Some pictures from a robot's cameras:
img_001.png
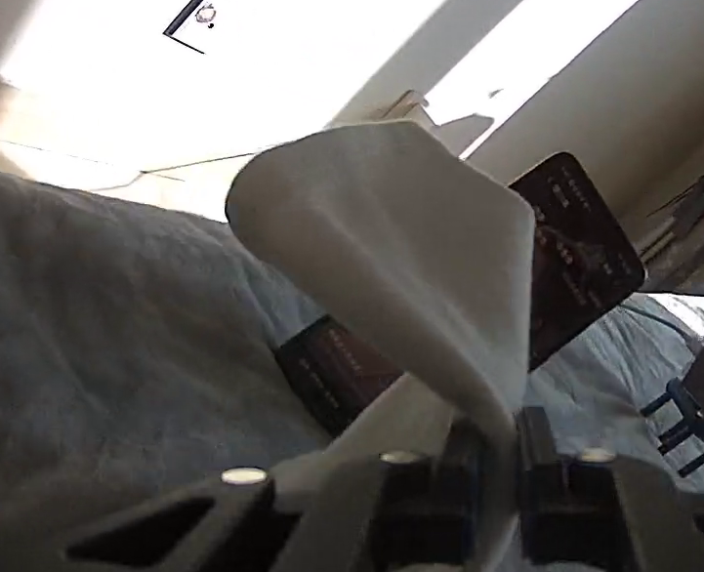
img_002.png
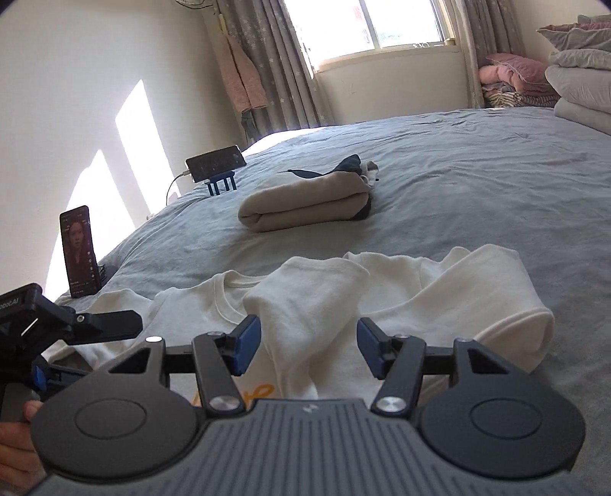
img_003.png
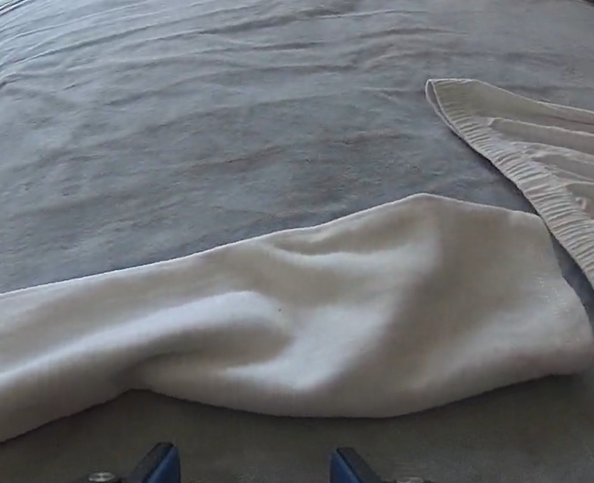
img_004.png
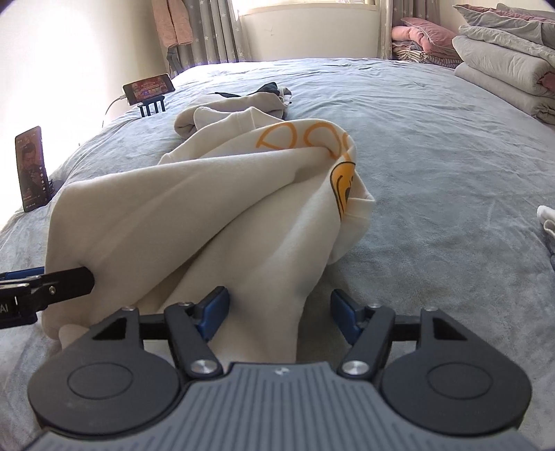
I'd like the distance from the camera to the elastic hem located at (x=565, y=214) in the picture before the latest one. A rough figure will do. The depth is 10 inches.
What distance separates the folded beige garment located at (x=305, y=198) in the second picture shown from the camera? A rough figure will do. 15 inches.
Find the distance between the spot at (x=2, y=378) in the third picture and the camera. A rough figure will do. About 7 inches from the camera.
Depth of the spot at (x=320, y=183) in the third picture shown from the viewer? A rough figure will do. The camera is 11 inches from the spot at (x=320, y=183) in the third picture shown.
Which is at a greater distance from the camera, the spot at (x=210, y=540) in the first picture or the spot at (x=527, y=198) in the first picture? The spot at (x=527, y=198) in the first picture lies farther out.
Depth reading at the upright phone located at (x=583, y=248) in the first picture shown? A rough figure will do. Roughly 13 inches from the viewpoint.
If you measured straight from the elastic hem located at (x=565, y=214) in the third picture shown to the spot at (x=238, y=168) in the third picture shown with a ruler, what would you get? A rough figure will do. Around 7 inches.
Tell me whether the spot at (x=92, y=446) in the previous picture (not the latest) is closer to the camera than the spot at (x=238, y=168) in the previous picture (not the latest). yep
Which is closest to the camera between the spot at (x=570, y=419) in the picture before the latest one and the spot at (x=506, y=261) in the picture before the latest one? The spot at (x=570, y=419) in the picture before the latest one, by the look of it.
